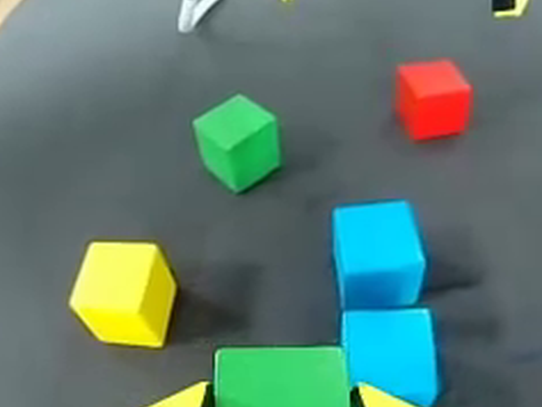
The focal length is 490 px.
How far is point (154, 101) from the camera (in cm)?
29.3
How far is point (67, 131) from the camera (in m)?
0.282
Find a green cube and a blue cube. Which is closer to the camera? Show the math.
Green cube: pixel (236, 138), depth ≈ 21.9 cm
Blue cube: pixel (373, 236), depth ≈ 17.7 cm
Depths: 17.7 < 21.9
Answer: blue cube
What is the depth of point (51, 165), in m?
0.262
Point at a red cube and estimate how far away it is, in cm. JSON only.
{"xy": [435, 94], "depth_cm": 23.3}
